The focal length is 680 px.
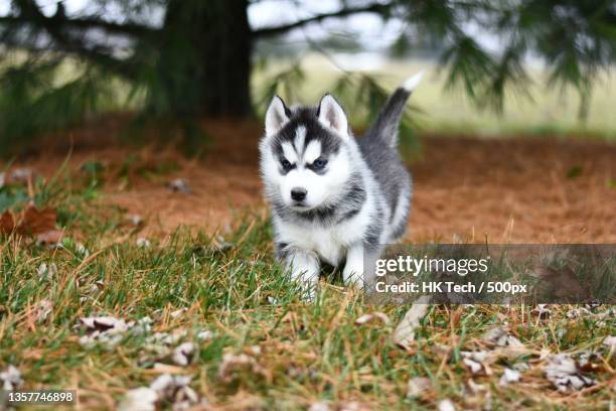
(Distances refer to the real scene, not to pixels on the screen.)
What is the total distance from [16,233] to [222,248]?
122 centimetres

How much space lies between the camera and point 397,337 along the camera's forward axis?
9.52 feet

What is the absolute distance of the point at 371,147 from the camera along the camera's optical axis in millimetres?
4535

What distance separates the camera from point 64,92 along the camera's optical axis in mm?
5570

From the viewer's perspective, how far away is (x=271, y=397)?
249 centimetres

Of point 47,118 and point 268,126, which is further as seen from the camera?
point 47,118

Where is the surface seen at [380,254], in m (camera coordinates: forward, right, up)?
(3.97, 0.43, -0.28)

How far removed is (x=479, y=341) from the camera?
3.01 m

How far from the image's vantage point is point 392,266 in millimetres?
3846

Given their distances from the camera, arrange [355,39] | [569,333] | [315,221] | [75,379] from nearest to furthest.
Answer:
[75,379]
[569,333]
[315,221]
[355,39]

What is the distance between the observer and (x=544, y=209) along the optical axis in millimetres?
5441

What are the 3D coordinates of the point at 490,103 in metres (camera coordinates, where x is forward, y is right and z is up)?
(6.07, 1.63, 0.91)

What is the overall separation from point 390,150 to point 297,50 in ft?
8.82

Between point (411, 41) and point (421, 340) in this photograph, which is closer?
point (421, 340)

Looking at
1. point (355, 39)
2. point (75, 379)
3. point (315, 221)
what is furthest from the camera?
point (355, 39)

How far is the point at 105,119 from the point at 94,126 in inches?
29.3

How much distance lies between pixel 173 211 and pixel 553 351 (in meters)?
3.02

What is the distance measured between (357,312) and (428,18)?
9.96 ft

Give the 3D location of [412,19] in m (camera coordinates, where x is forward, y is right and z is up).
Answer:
(5.41, 0.83, 1.47)

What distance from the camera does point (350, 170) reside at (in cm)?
371

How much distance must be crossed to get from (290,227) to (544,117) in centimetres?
1103

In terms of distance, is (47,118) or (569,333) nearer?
(569,333)

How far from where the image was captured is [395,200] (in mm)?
4457
